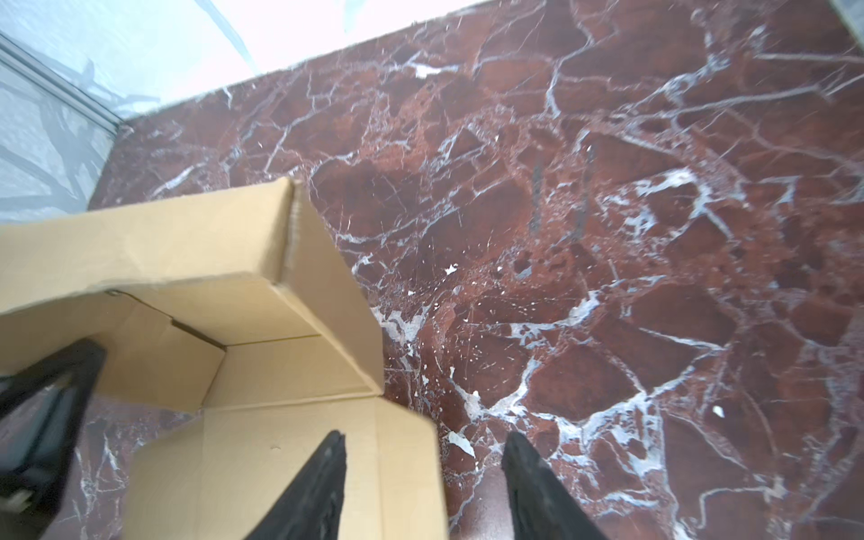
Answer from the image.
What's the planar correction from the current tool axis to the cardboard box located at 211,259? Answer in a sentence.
The in-plane displacement from the gripper axis to the cardboard box located at 211,259 amounts to 8.0 centimetres to the left and 4.0 centimetres up.
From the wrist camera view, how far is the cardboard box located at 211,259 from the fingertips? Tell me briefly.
Around 9.9 centimetres to the cardboard box located at 211,259.
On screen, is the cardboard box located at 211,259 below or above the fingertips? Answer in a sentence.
In the image, the cardboard box located at 211,259 is above the fingertips.
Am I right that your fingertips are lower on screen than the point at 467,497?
No.
